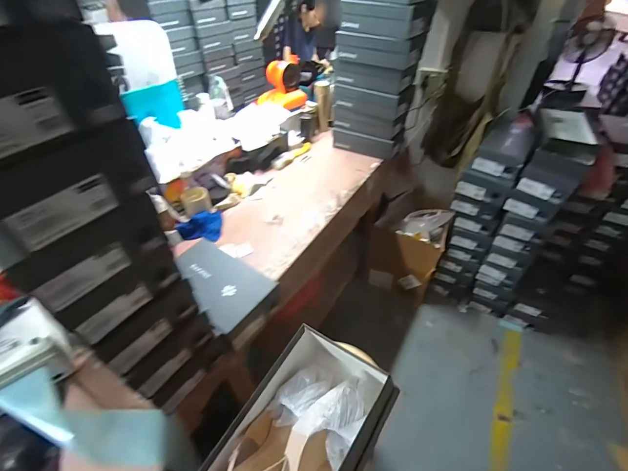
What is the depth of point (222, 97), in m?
1.466
